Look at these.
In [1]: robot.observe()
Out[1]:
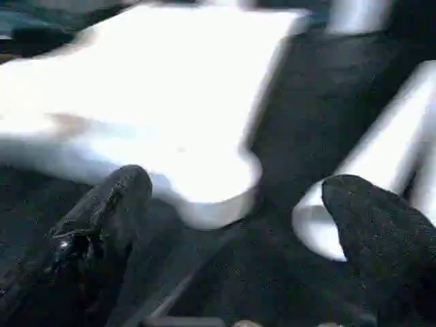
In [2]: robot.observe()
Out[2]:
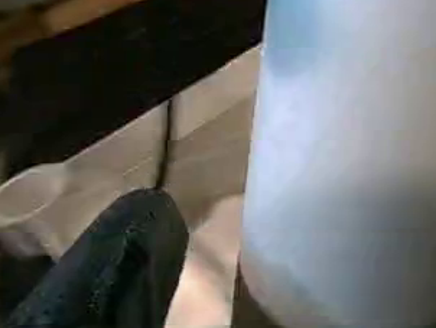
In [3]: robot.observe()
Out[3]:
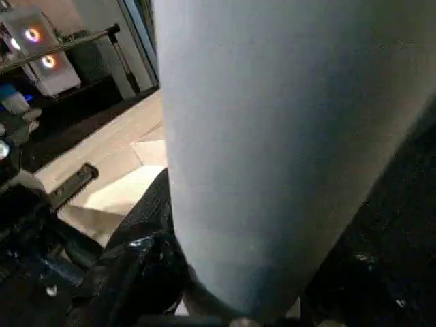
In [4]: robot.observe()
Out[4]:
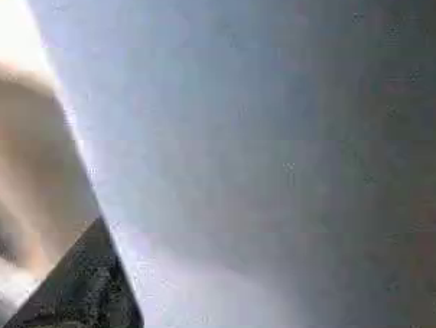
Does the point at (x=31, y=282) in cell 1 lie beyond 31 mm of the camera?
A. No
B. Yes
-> B
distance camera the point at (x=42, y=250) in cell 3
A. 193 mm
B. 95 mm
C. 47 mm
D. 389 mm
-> A
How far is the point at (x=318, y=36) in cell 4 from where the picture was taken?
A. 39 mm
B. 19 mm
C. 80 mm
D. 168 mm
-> A
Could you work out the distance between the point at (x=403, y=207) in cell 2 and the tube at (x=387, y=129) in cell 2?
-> 11 mm
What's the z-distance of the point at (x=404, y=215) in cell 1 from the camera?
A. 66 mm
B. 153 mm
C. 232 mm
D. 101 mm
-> A
